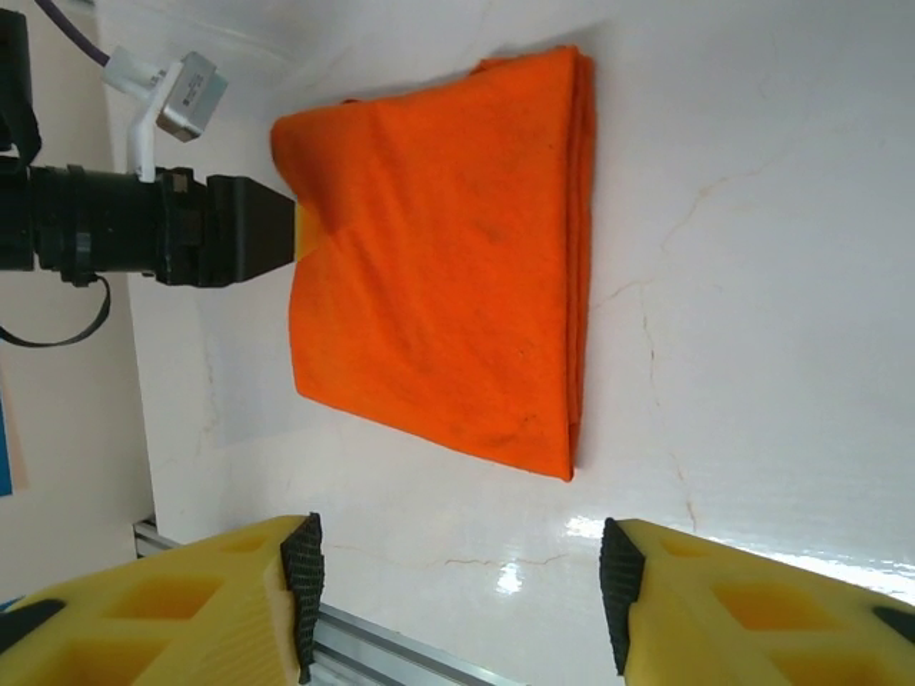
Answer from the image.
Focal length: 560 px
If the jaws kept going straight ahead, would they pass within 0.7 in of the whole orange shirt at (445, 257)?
No.
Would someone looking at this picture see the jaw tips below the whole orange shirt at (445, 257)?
Yes.
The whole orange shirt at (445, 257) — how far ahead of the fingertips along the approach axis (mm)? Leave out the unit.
249
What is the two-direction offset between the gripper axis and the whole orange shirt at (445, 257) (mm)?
left by 9 / down by 32
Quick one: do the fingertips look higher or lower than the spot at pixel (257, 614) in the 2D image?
Higher.
